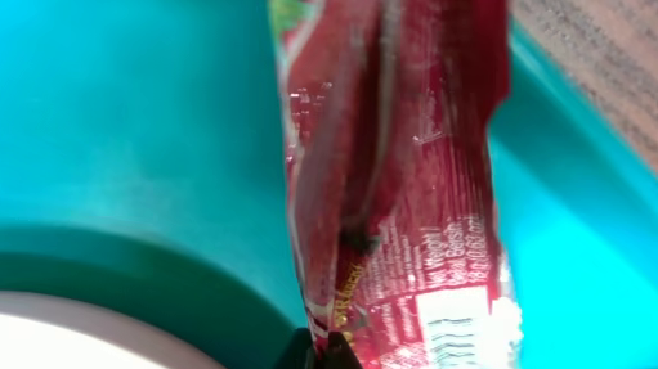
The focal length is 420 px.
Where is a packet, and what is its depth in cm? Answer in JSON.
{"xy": [390, 34], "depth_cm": 8.8}
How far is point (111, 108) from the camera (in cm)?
9.9
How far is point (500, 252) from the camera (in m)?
0.11
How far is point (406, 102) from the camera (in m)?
0.09
